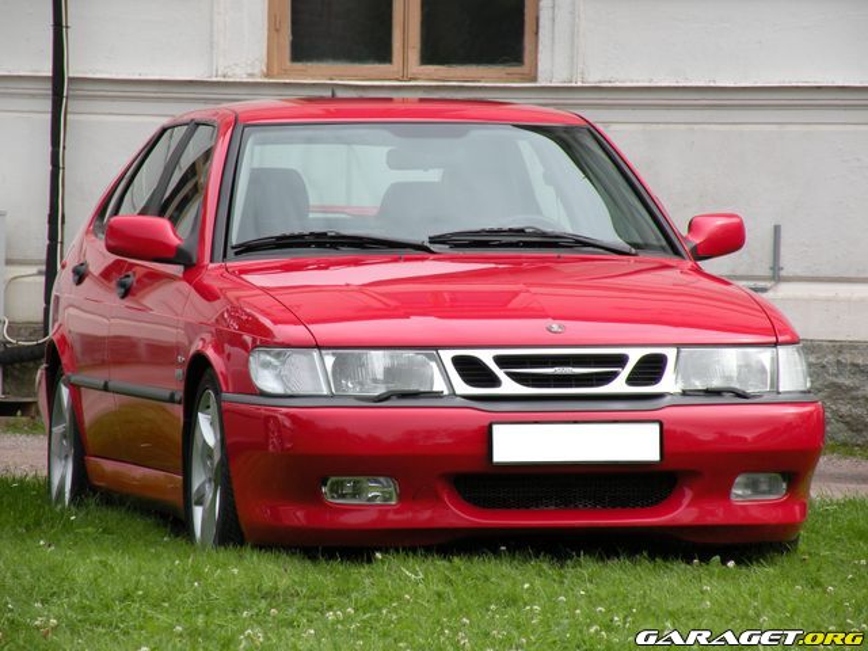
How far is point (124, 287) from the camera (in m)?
18.610
